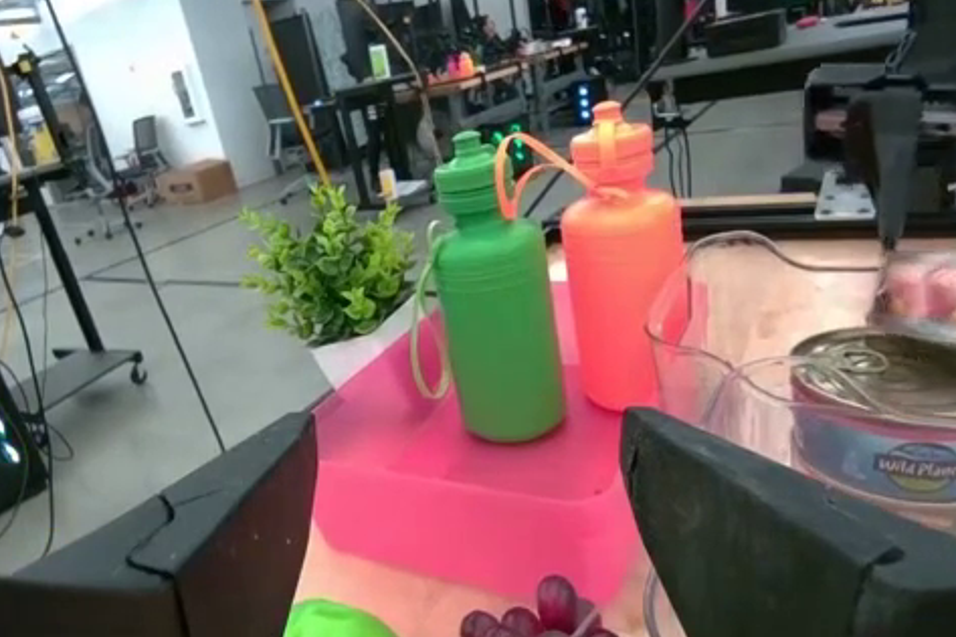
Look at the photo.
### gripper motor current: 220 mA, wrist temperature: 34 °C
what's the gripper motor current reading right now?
220 mA

### Is the orange bottle at (625,265) to the gripper's left or to its right? Tell me briefly.
Hmm, right.

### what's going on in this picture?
a robot gripper is facing a table with a green and an orange bottle on a pink bin, with a leafy plant, some grapes, a clear container and a can around them, in a workshop-like room.

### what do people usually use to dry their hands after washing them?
a towel

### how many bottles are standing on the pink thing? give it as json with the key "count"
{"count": 2}

